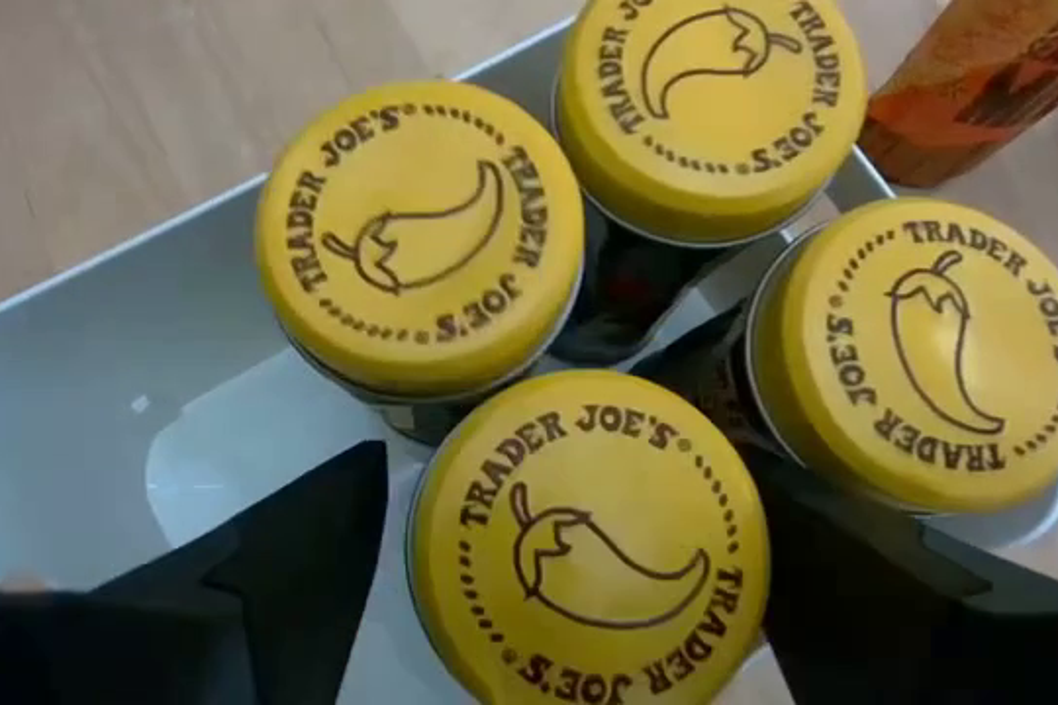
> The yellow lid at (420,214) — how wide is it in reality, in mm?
46 millimeters
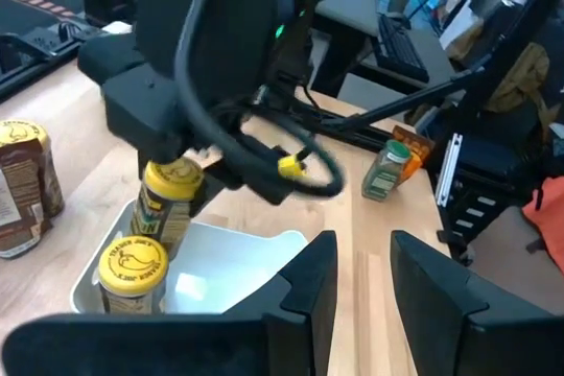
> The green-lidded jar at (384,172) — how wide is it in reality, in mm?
50 millimeters
